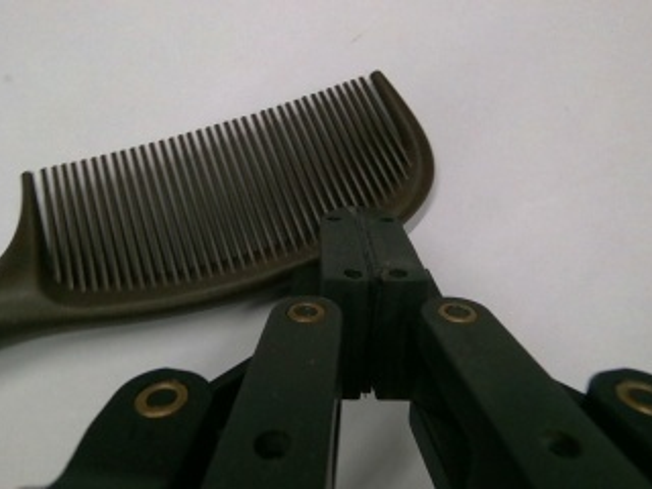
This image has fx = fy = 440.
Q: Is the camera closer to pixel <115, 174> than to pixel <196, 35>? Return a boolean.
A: true
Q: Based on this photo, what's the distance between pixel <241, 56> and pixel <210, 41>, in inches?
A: 0.5 inches
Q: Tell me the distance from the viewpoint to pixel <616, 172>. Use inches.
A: 4.8 inches
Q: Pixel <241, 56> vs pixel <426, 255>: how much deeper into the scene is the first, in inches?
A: 1.0 inches
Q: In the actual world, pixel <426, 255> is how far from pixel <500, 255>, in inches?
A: 0.7 inches
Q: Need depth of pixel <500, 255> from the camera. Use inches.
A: 4.5 inches
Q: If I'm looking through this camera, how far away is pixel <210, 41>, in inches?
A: 5.6 inches
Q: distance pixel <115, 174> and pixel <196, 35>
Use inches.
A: 2.3 inches
